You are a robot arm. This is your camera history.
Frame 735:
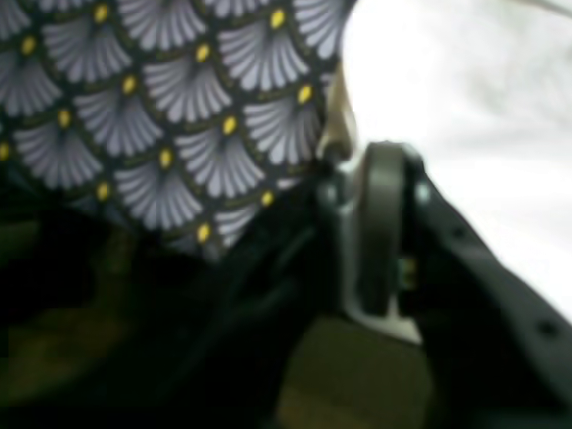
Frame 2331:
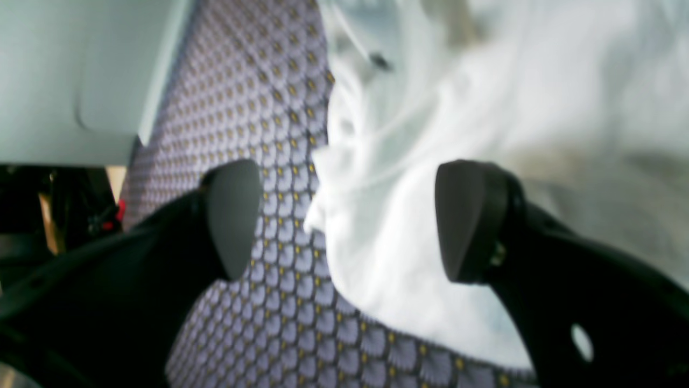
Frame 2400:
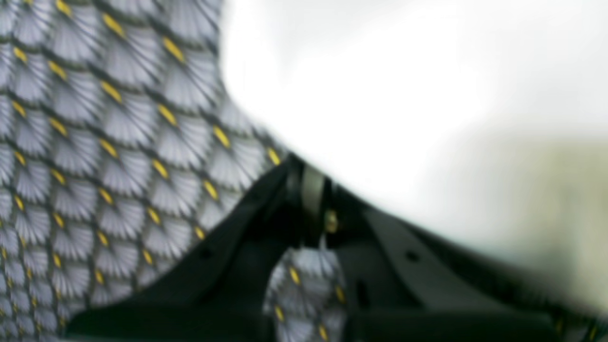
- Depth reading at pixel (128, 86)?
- Depth: 111 millimetres.
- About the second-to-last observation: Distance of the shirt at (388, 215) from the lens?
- It's roughly 216 millimetres from the lens.
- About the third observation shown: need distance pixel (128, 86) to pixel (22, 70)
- Looks like 55 millimetres.
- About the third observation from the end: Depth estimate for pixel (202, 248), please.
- About 157 millimetres.
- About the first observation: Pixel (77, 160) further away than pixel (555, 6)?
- Yes.
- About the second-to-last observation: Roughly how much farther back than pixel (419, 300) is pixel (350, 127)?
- That's about 38 millimetres.
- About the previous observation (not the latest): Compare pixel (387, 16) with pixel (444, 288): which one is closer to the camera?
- The closer one is pixel (444, 288).
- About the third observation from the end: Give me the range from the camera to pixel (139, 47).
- About 155 millimetres.
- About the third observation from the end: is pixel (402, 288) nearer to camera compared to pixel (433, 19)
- Yes.
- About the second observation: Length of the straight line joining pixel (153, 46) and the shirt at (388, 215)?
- 603 millimetres
